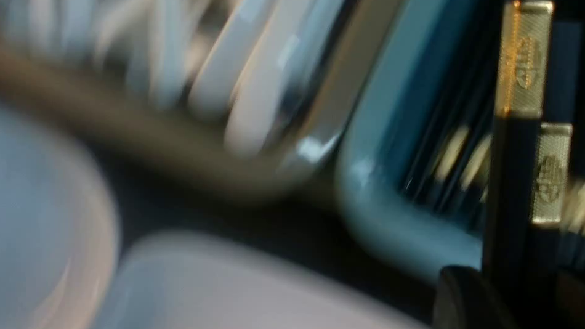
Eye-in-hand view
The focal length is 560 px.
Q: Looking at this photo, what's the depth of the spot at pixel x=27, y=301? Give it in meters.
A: 0.283 m
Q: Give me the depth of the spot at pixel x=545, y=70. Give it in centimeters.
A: 10.5 cm
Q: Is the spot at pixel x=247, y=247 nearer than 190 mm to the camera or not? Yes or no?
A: No
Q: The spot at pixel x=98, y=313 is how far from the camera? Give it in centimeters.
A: 27.7 cm
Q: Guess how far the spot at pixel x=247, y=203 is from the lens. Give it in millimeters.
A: 292 mm
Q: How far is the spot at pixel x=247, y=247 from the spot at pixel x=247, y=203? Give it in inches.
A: 0.9 in
